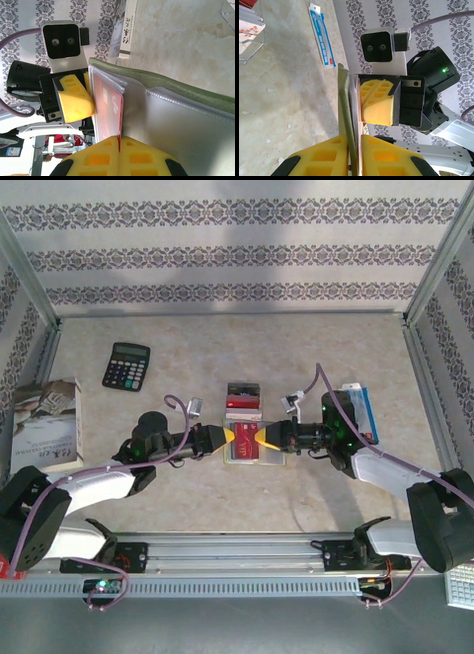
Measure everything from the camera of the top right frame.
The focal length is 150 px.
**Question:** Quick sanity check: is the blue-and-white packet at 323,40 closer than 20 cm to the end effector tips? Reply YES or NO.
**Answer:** NO.

